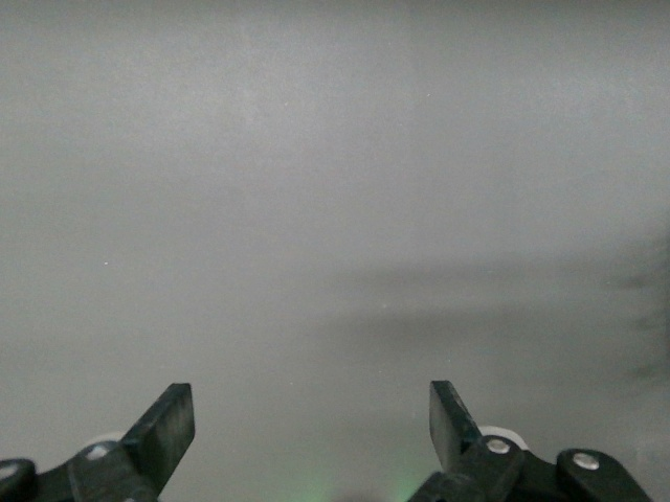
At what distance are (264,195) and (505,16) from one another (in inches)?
15.20

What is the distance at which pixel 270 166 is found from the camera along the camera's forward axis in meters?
0.549

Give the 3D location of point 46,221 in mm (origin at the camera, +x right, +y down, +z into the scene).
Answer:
(-408, -48, 563)

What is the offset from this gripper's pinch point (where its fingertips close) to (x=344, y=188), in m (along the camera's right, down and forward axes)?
(0.019, -0.153, 0.391)

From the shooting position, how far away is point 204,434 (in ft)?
2.085

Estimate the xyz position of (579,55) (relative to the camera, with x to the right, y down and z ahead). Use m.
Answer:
(0.312, -0.259, 0.521)

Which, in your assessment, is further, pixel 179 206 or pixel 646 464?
pixel 646 464

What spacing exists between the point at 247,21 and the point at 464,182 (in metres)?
0.351

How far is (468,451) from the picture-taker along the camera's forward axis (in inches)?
4.13

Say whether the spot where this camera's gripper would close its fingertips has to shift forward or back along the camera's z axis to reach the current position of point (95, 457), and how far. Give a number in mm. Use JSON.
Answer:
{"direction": "back", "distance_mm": 62}

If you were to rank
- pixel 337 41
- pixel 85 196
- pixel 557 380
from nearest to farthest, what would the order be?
pixel 337 41, pixel 85 196, pixel 557 380

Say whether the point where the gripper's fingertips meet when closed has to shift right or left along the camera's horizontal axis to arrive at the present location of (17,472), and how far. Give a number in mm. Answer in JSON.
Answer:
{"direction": "left", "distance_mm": 66}

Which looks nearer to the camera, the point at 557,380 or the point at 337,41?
the point at 337,41

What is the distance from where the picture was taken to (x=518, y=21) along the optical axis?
1.678 ft

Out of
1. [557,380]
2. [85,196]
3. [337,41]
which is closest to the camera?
[337,41]

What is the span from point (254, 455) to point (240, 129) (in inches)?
19.64

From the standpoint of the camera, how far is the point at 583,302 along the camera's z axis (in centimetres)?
59.2

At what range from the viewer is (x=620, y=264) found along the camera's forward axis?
580 millimetres

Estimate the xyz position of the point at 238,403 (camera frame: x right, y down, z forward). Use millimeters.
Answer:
(-154, 228, 623)

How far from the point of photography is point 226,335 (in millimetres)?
600

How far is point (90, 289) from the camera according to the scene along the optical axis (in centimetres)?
58.4

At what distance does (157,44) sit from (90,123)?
0.454 ft

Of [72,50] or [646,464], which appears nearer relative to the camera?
[72,50]

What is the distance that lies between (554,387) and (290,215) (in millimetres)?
478

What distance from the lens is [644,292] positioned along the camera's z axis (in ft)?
1.932

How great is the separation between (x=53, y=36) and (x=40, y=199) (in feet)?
0.697

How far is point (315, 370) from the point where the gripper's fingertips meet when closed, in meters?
0.462
